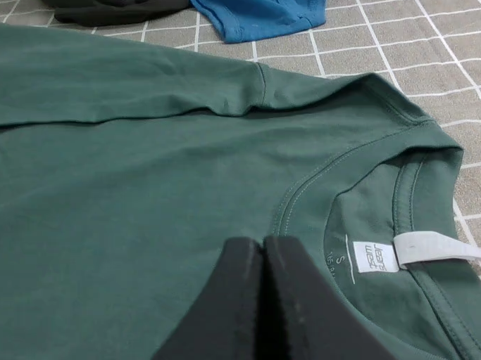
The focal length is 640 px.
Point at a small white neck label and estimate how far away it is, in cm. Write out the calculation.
Position in the image: (377, 260)
Edges: (355, 257), (394, 255)
Size in the image = √((394 - 355)² + (257 - 255)²) = 39 px
True size ≈ 1.9 cm
Depth = focal length · true size / size in the image = 640 · 1.9 / 39 = 31.2 cm
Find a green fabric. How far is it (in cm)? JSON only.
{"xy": [29, 167], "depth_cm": 41.7}
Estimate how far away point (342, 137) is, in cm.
40.1
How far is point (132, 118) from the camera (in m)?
0.45
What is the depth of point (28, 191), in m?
0.39
